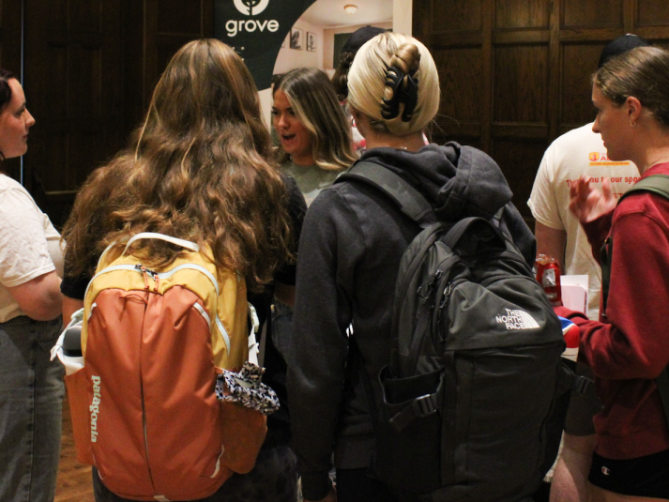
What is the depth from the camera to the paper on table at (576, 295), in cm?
237.5
